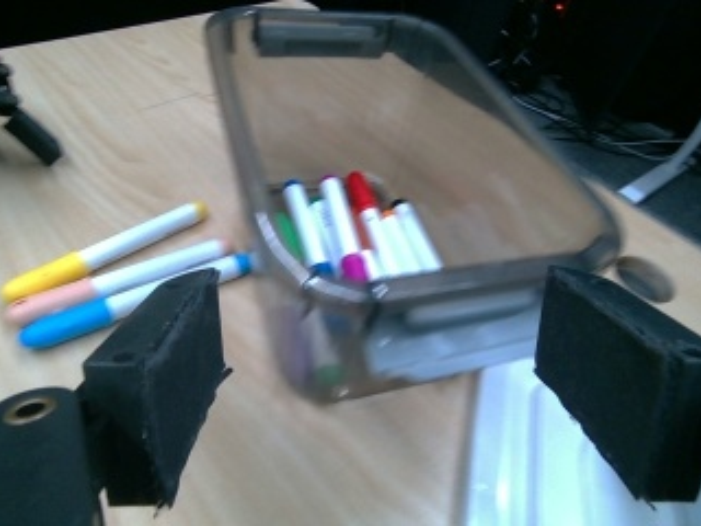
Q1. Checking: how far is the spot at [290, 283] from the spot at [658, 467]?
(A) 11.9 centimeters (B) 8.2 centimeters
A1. A

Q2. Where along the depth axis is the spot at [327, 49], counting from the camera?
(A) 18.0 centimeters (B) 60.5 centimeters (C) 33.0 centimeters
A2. C

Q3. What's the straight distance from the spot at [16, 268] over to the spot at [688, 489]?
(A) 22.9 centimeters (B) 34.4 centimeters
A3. B

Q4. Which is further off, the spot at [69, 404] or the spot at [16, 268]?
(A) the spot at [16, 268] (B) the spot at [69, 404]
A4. A

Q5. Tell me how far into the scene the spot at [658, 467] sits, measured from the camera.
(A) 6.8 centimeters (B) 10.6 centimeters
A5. A

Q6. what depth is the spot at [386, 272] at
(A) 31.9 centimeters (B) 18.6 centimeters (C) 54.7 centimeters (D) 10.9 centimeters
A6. A

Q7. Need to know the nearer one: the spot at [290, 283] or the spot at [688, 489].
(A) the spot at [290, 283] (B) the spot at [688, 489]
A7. B

